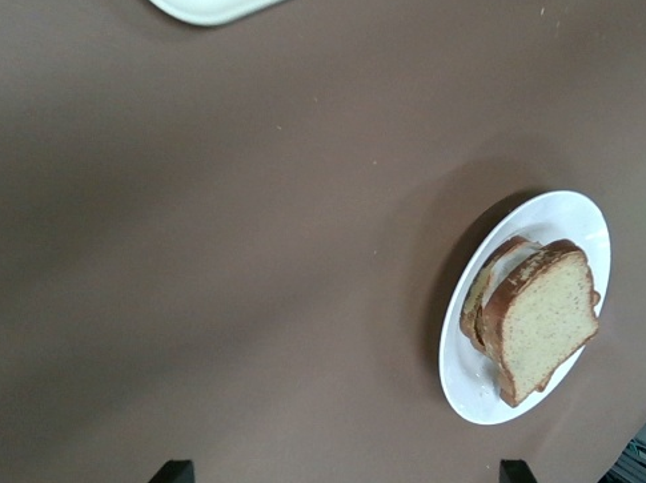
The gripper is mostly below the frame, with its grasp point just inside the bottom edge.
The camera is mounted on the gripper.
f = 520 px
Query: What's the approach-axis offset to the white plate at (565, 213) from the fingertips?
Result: It's 29.4 cm.
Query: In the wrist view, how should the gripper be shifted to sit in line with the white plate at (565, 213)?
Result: Slide 17.0 cm right and 9.1 cm up.
